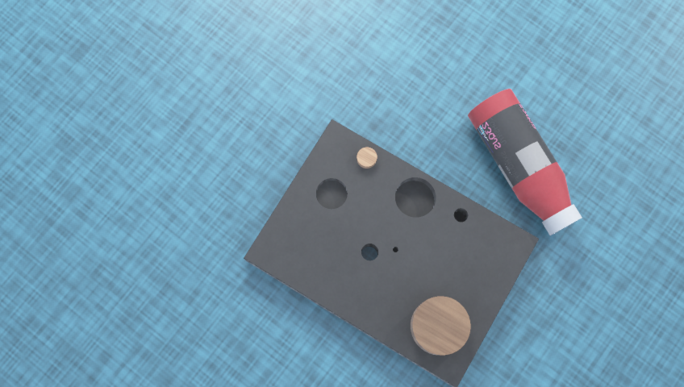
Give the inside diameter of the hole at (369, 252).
roughly 14 mm
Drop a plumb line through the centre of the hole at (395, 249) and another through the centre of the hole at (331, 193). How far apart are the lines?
roughly 72 mm
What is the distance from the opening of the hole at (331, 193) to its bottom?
roughly 8 mm
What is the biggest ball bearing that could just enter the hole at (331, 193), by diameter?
roughly 27 mm
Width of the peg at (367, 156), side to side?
roughly 17 mm
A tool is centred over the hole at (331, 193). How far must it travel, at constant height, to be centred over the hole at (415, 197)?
roughly 71 mm
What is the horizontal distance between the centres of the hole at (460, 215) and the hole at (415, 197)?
roughly 41 mm
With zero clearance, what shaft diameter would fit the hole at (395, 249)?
roughly 5 mm
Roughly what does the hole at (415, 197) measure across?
roughly 35 mm
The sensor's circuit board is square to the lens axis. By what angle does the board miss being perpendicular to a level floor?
roughly 78°
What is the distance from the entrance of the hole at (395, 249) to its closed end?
roughly 6 mm
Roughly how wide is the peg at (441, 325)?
roughly 46 mm
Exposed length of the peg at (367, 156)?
roughly 6 mm
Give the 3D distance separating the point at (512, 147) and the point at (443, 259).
roughly 109 mm
